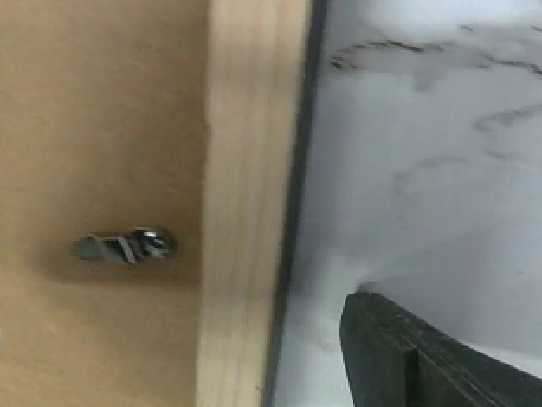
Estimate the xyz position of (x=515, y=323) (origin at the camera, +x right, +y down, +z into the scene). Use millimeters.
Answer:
(50, 25, 146)

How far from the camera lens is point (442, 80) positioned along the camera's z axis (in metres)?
0.122

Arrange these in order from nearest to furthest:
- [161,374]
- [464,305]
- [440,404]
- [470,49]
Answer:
[440,404] → [470,49] → [464,305] → [161,374]

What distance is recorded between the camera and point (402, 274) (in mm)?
146

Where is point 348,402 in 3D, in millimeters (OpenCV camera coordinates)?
(19, 50, 171)

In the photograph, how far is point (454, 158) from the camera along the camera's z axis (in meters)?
0.129

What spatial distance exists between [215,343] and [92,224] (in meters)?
0.040

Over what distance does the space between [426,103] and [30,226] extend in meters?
0.094

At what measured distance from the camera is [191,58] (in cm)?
12.7

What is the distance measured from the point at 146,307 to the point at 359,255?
5.3cm

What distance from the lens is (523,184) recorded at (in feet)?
0.423

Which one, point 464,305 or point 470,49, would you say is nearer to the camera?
point 470,49

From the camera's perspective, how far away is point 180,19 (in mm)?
124

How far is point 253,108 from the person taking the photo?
0.123 meters

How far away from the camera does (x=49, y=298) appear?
0.169 metres

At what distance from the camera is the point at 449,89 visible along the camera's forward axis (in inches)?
4.83

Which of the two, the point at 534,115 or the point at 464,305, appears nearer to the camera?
the point at 534,115

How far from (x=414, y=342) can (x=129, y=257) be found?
70 mm

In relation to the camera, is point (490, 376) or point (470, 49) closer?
point (490, 376)

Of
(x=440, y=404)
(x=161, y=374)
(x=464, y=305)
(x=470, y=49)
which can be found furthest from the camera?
(x=161, y=374)

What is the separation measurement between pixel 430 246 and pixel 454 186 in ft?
0.048

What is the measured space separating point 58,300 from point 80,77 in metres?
0.063

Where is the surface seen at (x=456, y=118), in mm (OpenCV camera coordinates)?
(32, -15, 125)
